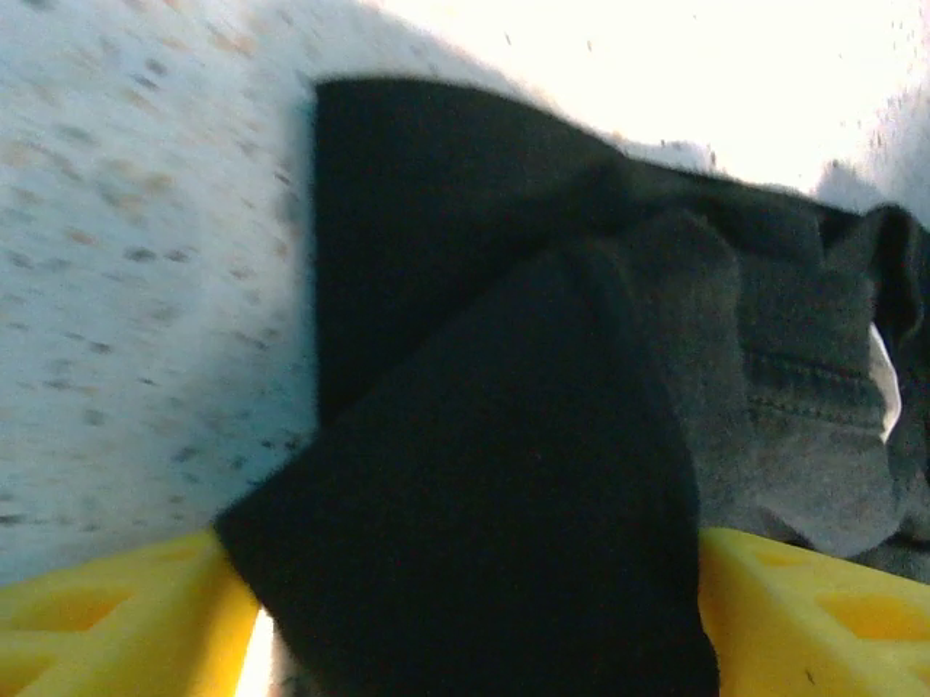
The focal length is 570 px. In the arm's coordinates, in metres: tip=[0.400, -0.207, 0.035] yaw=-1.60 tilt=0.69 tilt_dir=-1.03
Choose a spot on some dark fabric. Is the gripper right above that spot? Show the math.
Dark fabric: pixel (483, 533)
Going straight down, the gripper lands at: (472, 555)
Offset right in the image ≈ -0.004 m
Offset up in the image ≈ 0.009 m
Image right, in the arm's axes = (cos(yaw), sin(yaw)) = (cos(-1.60), sin(-1.60)) = (-0.029, -1.000)
Image up, in the arm's axes = (-sin(yaw), cos(yaw)) = (1.000, -0.029)
Move = offset right * image right + offset up * image up = -0.004 * (-0.029, -1.000) + 0.009 * (1.000, -0.029) = (0.009, 0.004) m
Target = tip + move = (0.400, -0.207) + (0.009, 0.004) = (0.409, -0.203) m
Distance to move = sqrt(0.009^2 + 0.004^2) = 0.010 m
Lined up (within 0.02 m)? 0.010 < 0.02, so yes
